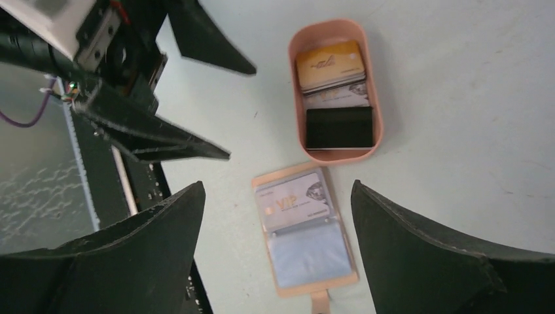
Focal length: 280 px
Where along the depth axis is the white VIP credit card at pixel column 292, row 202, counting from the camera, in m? 0.363
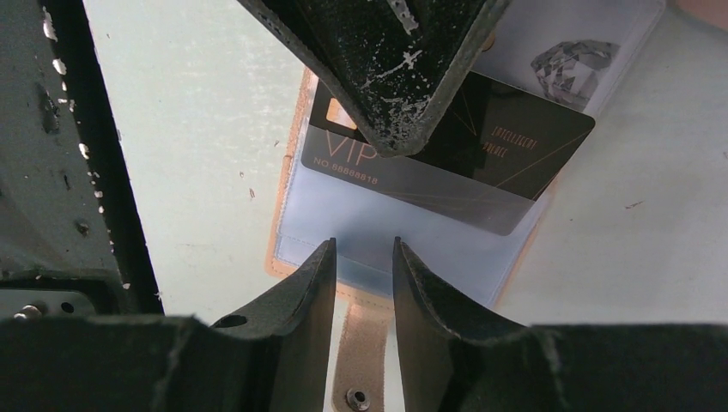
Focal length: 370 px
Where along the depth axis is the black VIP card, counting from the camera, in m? 0.121
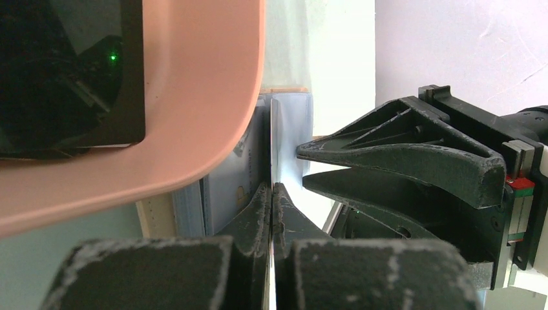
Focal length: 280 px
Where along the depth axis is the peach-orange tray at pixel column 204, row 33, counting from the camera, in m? 0.088
